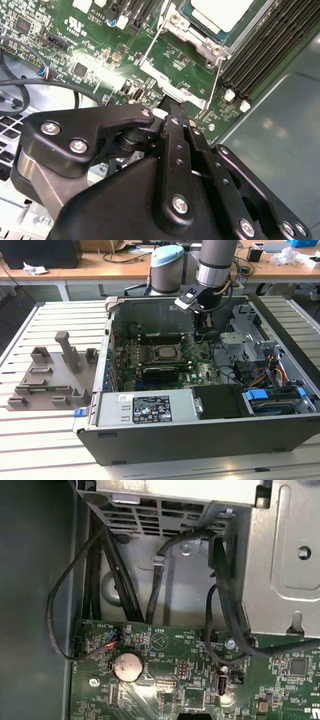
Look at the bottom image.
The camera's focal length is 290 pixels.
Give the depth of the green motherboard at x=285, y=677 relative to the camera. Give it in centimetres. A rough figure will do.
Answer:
approx. 20 cm
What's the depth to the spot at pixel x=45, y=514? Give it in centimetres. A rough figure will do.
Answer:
approx. 15 cm
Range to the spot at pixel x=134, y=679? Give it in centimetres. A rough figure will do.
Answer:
approx. 20 cm
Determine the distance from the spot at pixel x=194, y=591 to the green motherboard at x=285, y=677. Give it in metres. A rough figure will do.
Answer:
approx. 0.09 m
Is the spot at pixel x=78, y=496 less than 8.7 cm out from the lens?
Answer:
no
